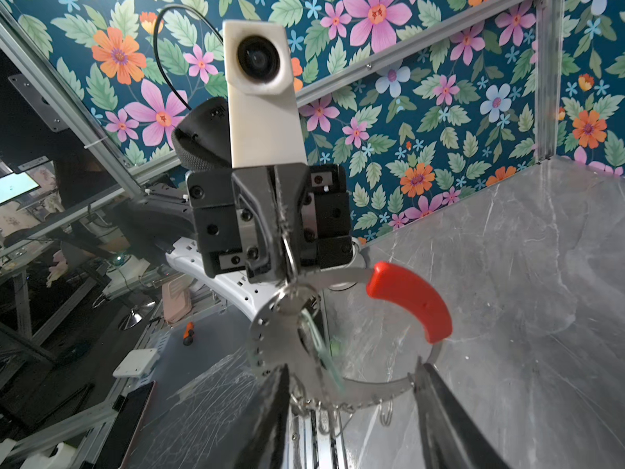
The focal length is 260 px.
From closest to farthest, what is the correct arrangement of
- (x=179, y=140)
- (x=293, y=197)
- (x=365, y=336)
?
1. (x=293, y=197)
2. (x=179, y=140)
3. (x=365, y=336)

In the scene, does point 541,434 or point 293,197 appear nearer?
point 293,197

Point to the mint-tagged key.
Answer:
(320, 349)

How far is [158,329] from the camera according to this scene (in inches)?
34.14

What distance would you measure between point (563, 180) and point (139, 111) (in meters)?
0.979

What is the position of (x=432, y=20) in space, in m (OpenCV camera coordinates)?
(0.267, -0.448, 0.541)

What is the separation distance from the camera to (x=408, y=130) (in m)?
0.657

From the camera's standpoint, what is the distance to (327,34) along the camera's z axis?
552mm

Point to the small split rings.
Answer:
(384, 409)

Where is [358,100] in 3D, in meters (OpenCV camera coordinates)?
(0.116, -0.305, 0.618)

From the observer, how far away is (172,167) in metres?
0.647

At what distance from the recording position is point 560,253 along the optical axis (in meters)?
0.433

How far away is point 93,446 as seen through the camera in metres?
0.631

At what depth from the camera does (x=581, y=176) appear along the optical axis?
0.537m

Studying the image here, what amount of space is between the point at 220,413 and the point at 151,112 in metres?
0.591

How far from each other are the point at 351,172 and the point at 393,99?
0.644 ft

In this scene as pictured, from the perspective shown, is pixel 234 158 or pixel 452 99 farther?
pixel 452 99

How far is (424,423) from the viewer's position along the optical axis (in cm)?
7.6

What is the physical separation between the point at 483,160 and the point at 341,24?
20.19 inches
